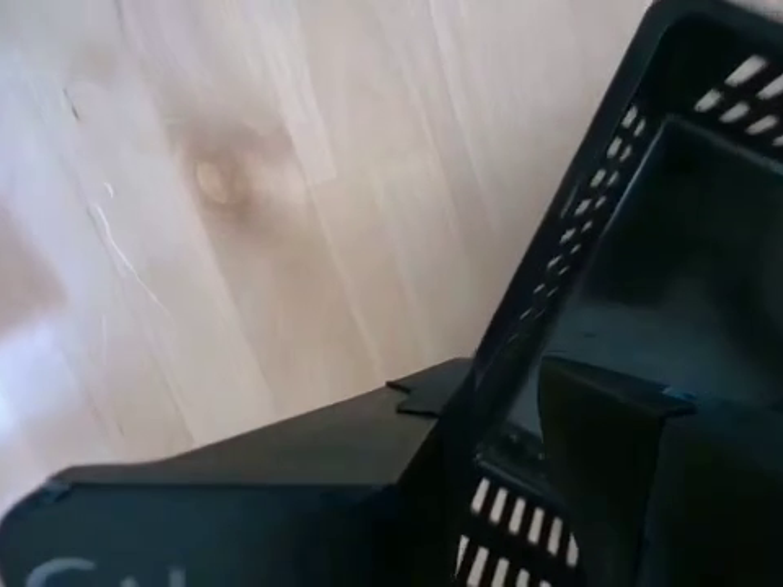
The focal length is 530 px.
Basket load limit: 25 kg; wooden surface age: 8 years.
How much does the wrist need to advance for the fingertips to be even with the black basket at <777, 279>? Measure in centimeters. 4.2
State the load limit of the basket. The basket's load limit is 25 kg.
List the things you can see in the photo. Black basket, dark gripper fingers, pale wooden surface
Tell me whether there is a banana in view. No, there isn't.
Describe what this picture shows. A black plastic basket with slotted sides sits on a pale wooden surface, with a gripper's dark fingers in the foreground.
